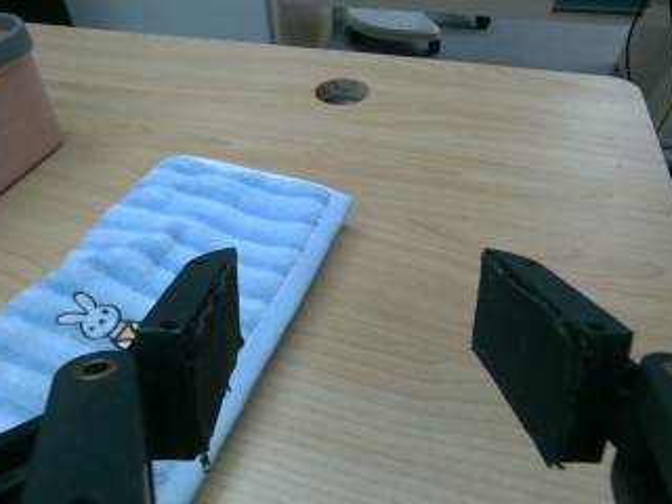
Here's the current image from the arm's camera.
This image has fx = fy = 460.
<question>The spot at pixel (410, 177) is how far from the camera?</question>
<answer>Around 31.7 cm.</answer>
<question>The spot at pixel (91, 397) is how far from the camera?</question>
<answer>Around 5.9 cm.</answer>
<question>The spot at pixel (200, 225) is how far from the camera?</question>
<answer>Around 25.4 cm.</answer>
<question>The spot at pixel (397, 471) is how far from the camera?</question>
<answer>Around 18.3 cm.</answer>
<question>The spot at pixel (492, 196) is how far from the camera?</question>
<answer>Around 30.1 cm.</answer>
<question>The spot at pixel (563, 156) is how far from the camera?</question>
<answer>Around 33.0 cm.</answer>
